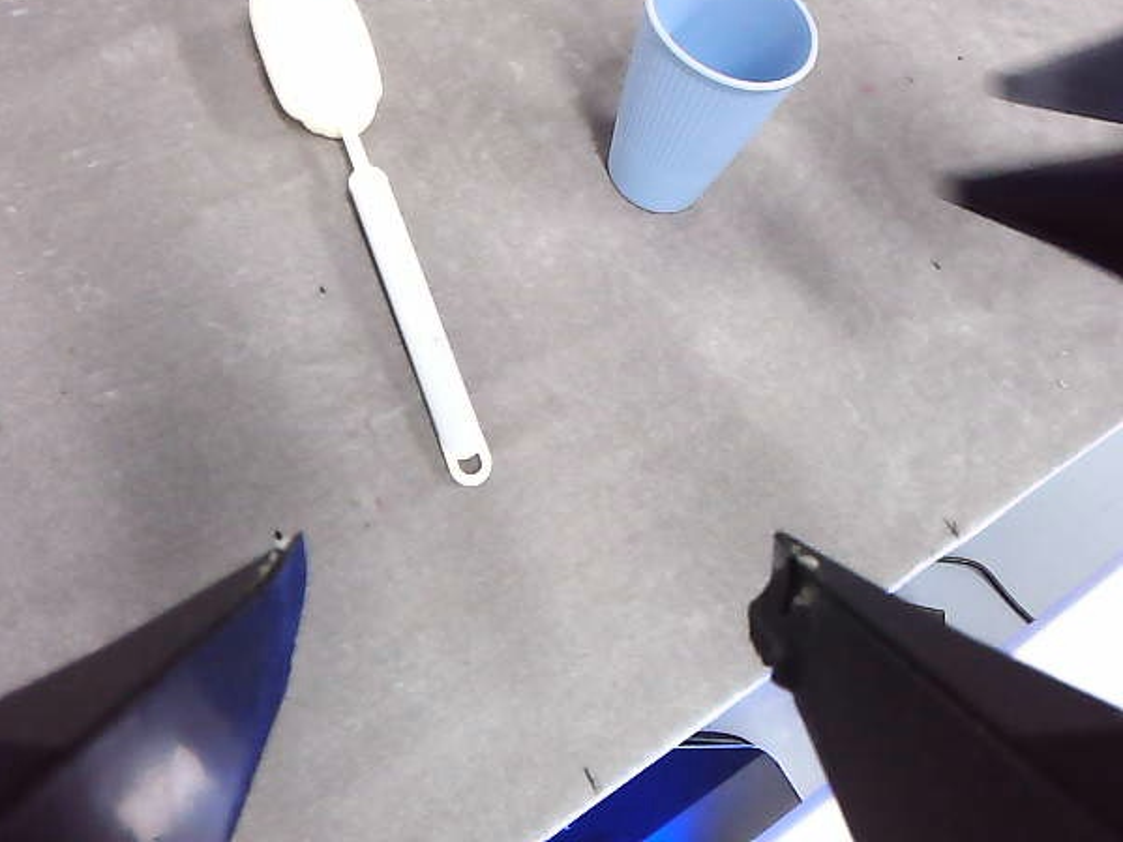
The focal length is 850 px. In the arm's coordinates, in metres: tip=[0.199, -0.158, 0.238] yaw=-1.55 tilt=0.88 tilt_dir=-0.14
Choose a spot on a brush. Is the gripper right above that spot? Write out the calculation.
Brush: at (377, 205)
Where the gripper would land: (424, 748)
Gap right in the image ≈ -0.039 m
Gap up in the image ≈ 0.238 m
Image right, in the arm's axes = (cos(yaw), sin(yaw)) = (cos(-1.55), sin(-1.55)) = (0.021, -1.000)
Image up, in the arm's axes = (-sin(yaw), cos(yaw)) = (1.000, 0.021)
Move = gap right · image right + gap up · image up = -0.039 · (0.021, -1.000) + 0.238 · (1.000, 0.021) = (0.237, 0.044) m
Target = tip + move = (0.199, -0.158) + (0.237, 0.044) = (0.436, -0.114) m
Distance to move = √(0.237² + 0.044²) = 0.241 m
Lined up (within 0.02 m)? 0.241 ≥ 0.02, so no
